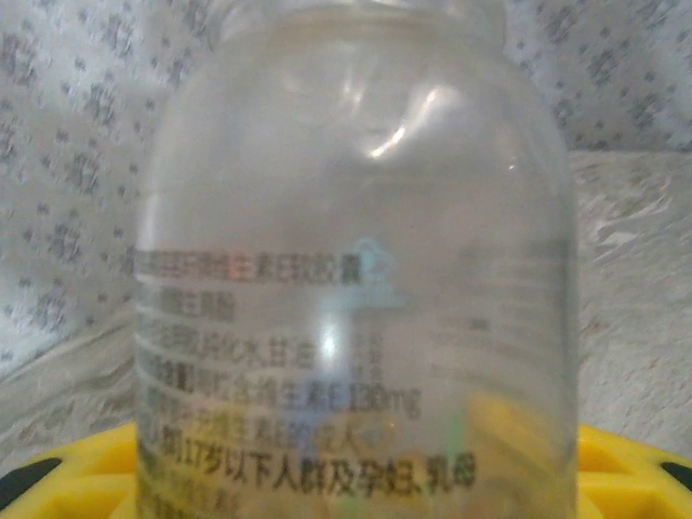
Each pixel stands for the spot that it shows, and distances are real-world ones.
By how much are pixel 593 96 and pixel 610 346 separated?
47.7 cm

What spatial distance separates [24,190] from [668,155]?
2.563 ft

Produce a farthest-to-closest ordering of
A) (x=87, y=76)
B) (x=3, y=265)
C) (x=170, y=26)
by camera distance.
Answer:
(x=170, y=26) > (x=87, y=76) > (x=3, y=265)

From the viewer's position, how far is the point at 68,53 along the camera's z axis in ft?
1.584

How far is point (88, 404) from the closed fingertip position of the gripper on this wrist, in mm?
409

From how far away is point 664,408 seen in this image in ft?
0.863

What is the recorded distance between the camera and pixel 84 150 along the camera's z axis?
1.674 ft

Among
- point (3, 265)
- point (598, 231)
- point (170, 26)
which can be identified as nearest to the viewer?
point (598, 231)

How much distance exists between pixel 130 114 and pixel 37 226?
0.178 metres

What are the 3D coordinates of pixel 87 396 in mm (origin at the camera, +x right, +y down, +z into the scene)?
(-258, 133, 411)

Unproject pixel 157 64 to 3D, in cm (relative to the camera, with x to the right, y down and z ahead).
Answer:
(-25.8, -26.0, 55.8)

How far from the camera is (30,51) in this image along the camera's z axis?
45.7 cm

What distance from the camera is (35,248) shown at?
487 millimetres

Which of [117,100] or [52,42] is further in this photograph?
[117,100]

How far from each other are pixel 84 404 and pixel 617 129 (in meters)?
0.775

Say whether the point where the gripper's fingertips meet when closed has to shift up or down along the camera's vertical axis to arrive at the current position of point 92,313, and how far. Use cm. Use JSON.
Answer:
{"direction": "down", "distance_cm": 3.3}

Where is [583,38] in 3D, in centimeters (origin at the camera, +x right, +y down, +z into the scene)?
(33.2, -31.7, 59.9)

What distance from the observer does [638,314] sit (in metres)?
0.332

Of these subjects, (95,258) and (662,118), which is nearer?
(95,258)

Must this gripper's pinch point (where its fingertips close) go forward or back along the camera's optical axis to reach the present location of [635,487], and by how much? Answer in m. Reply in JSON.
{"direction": "back", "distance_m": 0.036}

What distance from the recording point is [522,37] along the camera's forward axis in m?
0.646

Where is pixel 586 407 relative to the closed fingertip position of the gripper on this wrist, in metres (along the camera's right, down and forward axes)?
(0.154, 0.062, 0.184)

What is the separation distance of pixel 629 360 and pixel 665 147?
0.469m

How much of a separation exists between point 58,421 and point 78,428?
0.032 m

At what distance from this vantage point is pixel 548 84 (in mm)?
660

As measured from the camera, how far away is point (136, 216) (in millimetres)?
569

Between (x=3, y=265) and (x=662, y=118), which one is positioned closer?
(x=3, y=265)
